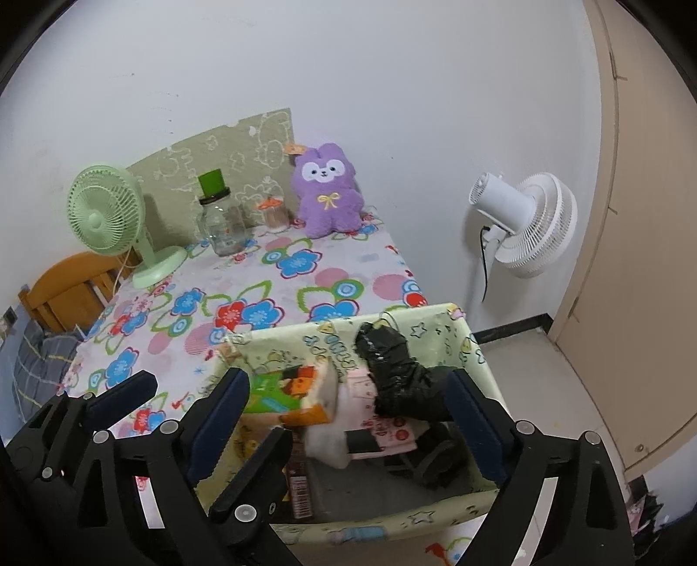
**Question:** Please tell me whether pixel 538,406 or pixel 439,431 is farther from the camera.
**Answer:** pixel 538,406

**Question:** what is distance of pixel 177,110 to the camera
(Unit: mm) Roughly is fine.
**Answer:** 429

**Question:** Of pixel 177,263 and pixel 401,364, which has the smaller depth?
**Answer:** pixel 401,364

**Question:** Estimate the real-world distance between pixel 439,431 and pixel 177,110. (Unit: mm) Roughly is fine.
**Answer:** 771

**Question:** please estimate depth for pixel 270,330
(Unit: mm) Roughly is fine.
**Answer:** 204

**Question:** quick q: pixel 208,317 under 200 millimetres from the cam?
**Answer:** No.

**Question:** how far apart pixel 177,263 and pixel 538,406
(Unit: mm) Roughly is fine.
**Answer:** 1328

